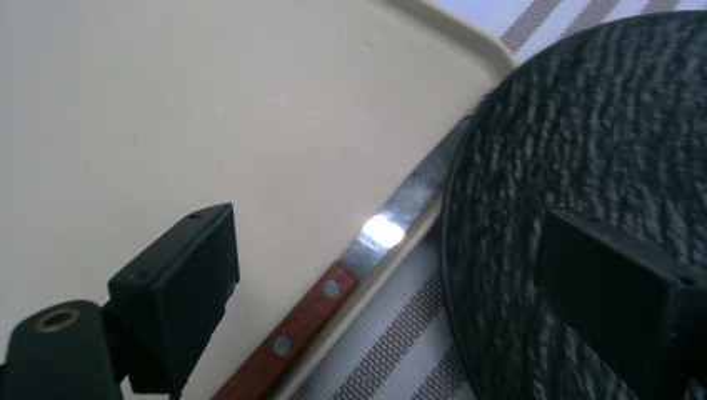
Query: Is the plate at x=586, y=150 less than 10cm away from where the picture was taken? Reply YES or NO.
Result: NO
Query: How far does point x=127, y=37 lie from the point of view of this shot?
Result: Roughly 20cm
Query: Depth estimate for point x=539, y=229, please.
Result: Roughly 14cm
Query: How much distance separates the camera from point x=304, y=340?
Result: Roughly 13cm
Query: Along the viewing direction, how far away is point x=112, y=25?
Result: Roughly 20cm
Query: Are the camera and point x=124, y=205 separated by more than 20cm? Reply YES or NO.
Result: NO
